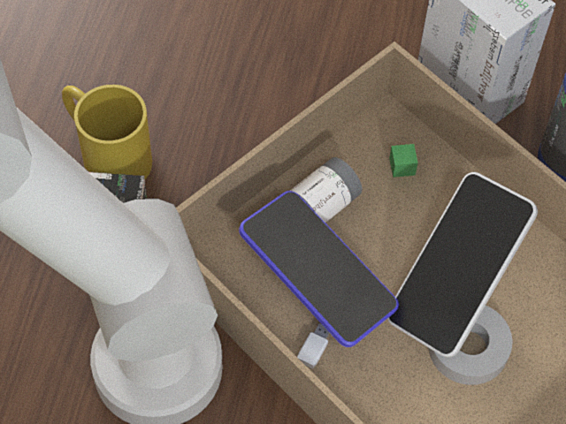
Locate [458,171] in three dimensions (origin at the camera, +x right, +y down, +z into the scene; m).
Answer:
(0.169, -0.039, 1.227)

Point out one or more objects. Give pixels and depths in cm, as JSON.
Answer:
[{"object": "phone", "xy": [318, 268], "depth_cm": 111.5}, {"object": "box", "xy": [485, 49], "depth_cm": 115.3}]

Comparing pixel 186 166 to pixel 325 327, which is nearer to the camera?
pixel 325 327

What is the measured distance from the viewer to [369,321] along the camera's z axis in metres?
1.102

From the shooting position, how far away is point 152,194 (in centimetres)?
120.9

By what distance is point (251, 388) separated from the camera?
111.2cm

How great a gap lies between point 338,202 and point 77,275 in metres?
0.361

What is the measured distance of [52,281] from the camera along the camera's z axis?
1160mm

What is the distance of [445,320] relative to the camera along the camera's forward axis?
3.620 feet

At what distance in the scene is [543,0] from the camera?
45.01 inches

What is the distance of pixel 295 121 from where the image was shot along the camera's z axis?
1.165 m

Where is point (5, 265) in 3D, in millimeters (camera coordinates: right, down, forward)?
(-254, 49, 1167)

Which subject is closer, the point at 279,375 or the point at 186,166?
the point at 279,375

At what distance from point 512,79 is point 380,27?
0.578ft

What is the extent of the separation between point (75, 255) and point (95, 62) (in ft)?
1.598

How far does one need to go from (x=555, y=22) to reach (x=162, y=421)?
595 millimetres

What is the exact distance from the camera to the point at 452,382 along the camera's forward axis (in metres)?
1.115
